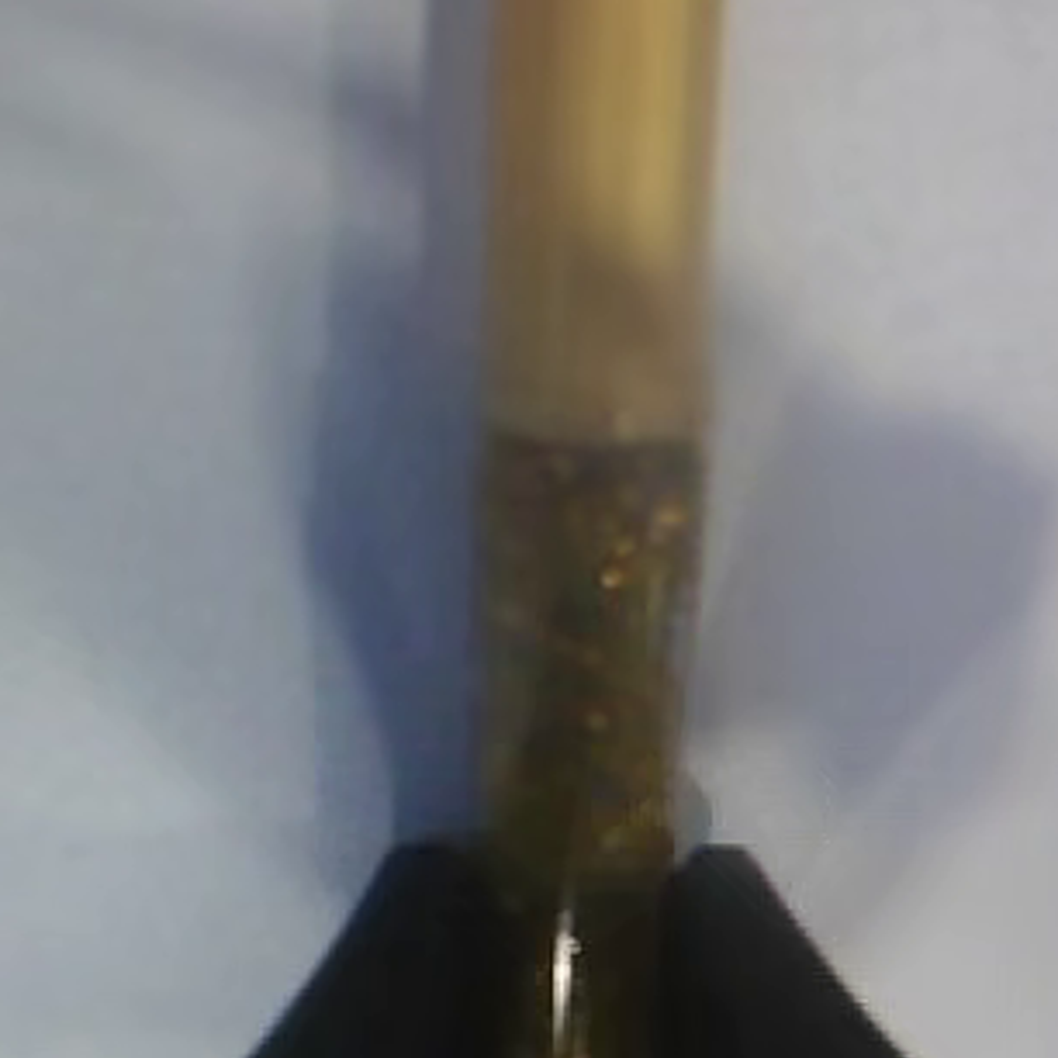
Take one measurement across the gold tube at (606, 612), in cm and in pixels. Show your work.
True size: about 1.3 cm
Opposite edges: (481, 608), (691, 616)
Size in the image = sqrt((691 - 481)^2 + (616 - 608)^2) = 210 px
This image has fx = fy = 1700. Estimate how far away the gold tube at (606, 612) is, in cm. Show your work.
Distance from the camera = focal length * true size / size in the image = 1700 * 1.3 / 210 = 10.5 cm
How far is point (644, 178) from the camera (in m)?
0.098
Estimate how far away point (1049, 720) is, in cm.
12.1
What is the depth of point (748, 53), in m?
0.100
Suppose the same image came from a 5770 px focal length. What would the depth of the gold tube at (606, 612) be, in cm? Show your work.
Distance from the camera = focal length * true size / size in the image = 5770 * 1.3 / 210 = 35.7 cm
